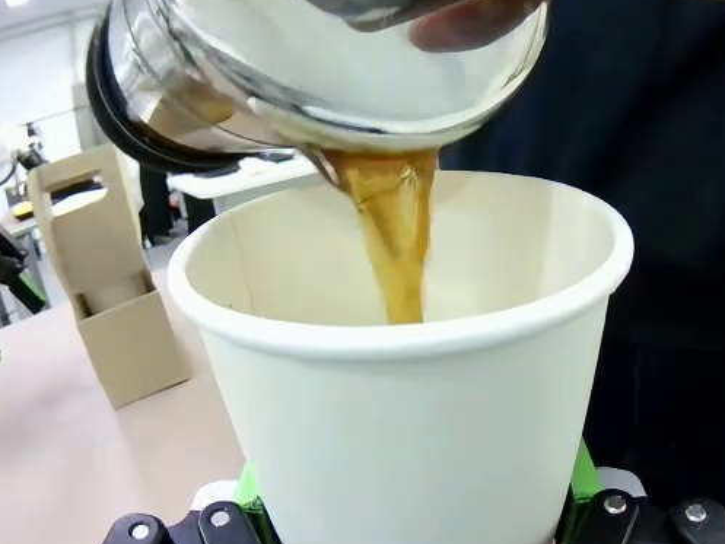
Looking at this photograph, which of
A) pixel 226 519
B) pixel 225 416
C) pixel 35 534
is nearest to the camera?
pixel 226 519

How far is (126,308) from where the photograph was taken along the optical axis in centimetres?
43.0

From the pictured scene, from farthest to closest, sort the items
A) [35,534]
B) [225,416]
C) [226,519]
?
[225,416]
[35,534]
[226,519]

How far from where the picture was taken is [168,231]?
4.516 metres

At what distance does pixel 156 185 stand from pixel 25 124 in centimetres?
239.6

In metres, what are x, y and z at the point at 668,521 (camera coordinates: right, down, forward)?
(0.058, 0.048, 0.082)

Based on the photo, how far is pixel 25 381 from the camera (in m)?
0.519

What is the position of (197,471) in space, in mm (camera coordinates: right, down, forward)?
(-119, 141, 349)

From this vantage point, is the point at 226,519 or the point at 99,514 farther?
the point at 99,514

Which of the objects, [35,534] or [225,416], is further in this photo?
[225,416]

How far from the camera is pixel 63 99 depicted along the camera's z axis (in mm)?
5263

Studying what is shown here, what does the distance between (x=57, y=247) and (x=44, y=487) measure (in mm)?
234

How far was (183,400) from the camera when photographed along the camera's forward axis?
44.7 cm

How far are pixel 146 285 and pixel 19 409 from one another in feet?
0.638

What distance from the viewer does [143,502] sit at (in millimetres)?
324

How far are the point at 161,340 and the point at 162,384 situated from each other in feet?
0.143

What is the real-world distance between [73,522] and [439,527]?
1.122 ft

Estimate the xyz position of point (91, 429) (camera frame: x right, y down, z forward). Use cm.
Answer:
(-24.3, 13.6, 41.6)

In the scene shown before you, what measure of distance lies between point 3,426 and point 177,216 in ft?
14.595

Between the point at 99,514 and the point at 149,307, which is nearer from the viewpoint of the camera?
the point at 99,514

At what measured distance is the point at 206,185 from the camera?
161.4 centimetres

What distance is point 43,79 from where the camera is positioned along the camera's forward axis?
5060mm

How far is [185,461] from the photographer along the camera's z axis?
1.189ft
